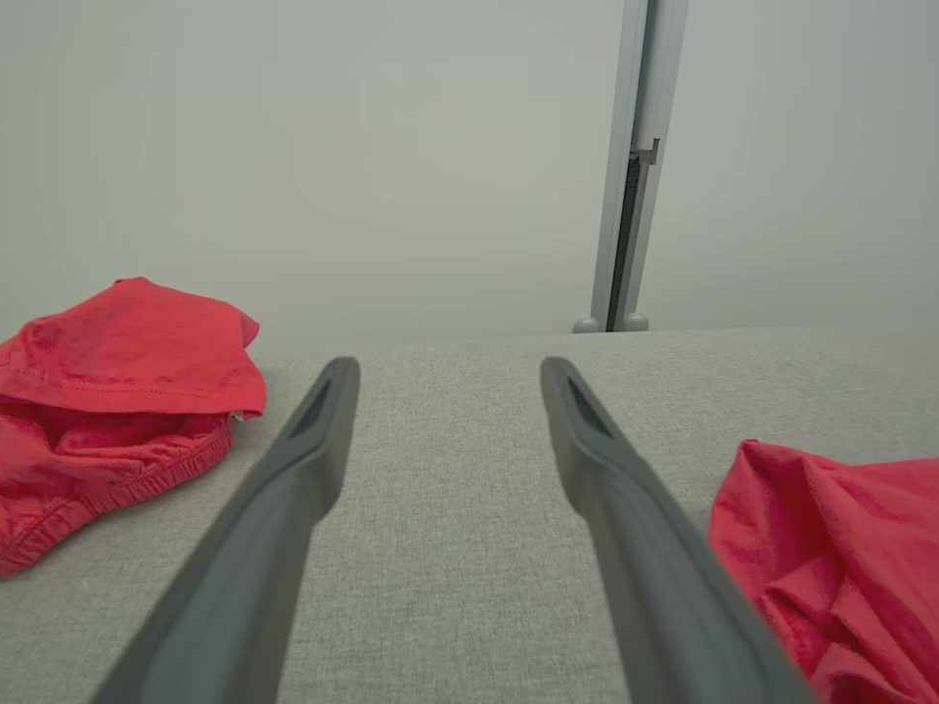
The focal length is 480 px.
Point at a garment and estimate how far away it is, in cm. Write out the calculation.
Location: (80, 421)
Opposite edges: (4, 343), (97, 515)
Apparent size = √((97 - 4)² + (515 - 343)²) = 196 px
Physical size ≈ 9.8 cm
Depth = focal length × physical size / apparent size = 480 × 9.8 / 196 = 24.0 cm
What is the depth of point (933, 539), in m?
0.178
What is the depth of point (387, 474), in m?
0.273
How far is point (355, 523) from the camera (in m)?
0.242
